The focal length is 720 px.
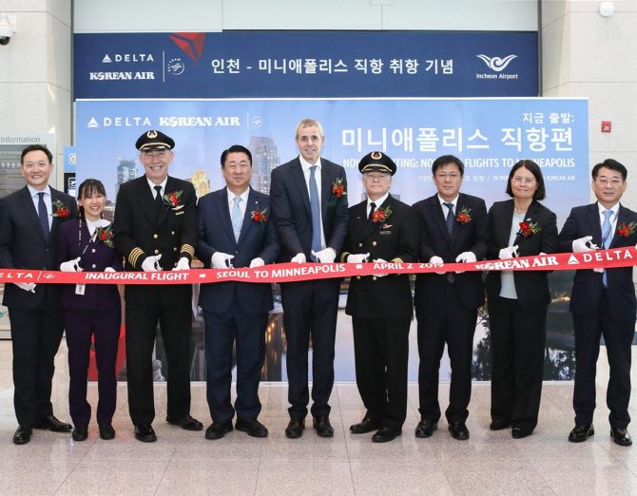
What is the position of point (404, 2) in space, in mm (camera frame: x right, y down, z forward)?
(1046, -2988, 8742)

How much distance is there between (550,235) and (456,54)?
4.99 meters

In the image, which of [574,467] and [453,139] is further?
[453,139]

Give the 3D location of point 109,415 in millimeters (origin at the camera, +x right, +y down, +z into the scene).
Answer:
(-1249, 1005, 4305)

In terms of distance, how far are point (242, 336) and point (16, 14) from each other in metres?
5.91

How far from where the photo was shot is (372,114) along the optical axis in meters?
5.73

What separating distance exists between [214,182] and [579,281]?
289cm

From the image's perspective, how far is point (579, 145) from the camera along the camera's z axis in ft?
18.7

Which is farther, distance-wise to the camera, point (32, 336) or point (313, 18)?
point (313, 18)

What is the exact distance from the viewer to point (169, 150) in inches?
175

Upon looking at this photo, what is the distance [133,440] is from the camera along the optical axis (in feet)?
14.1

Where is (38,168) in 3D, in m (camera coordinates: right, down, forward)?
(-1.69, -0.48, 4.33)

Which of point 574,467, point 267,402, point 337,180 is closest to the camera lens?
point 574,467

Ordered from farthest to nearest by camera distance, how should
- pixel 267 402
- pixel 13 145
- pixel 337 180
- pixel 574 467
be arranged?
pixel 13 145, pixel 267 402, pixel 337 180, pixel 574 467

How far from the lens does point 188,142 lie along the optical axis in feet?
18.7

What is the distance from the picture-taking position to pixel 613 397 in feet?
13.7

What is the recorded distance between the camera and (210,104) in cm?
571

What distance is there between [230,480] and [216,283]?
1.23 m

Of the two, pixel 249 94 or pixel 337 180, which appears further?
pixel 249 94

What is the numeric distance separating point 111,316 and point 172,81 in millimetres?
5103

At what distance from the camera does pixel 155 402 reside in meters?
5.26

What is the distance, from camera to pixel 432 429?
14.3ft

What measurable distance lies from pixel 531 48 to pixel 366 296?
5863mm
